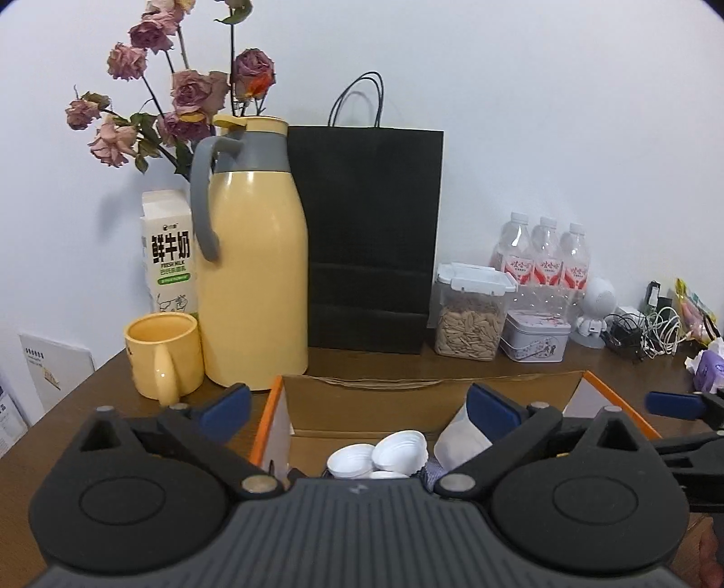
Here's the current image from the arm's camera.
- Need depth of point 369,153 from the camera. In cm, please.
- Its depth is about 43.5 cm.
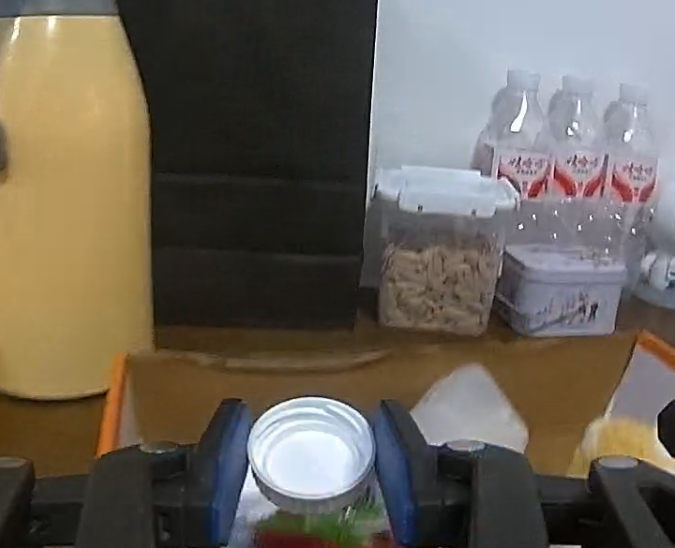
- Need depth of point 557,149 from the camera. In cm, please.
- Its depth is about 66.1 cm.
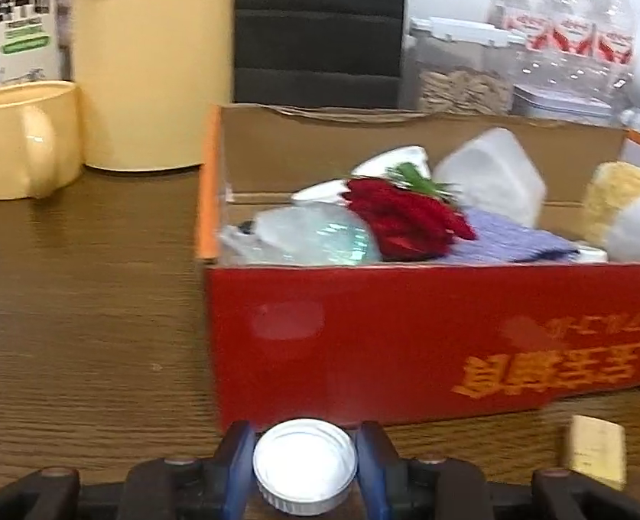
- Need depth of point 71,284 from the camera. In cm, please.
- Its depth is about 29.0 cm.
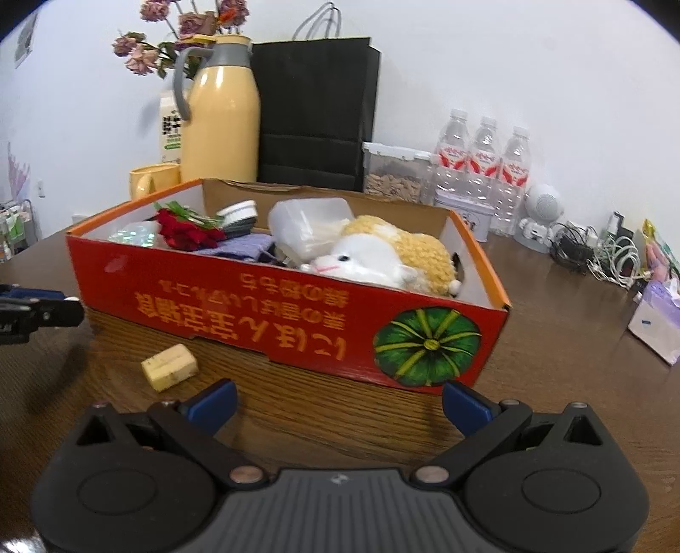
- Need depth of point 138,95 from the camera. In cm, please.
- Its depth is about 64.1 cm.
